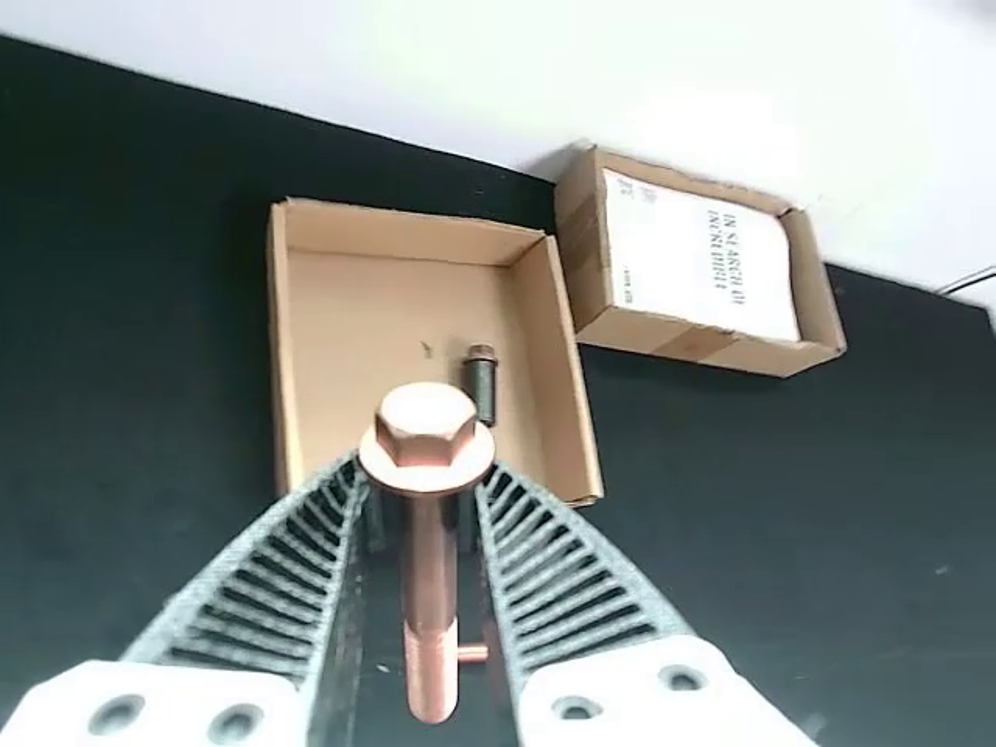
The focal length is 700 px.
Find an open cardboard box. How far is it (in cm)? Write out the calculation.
Location: (335, 333)
Endpoints: (270, 345), (578, 355)
Size in pixels = √((578 − 270)² + (355 − 345)²) = 308 px
Actual size ≈ 19.3 cm
Depth = focal length × actual size / size in pixels = 700 × 19.3 / 308 = 43.9 cm
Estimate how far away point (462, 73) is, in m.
0.473
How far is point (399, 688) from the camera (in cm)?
38.1
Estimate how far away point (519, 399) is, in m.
0.480
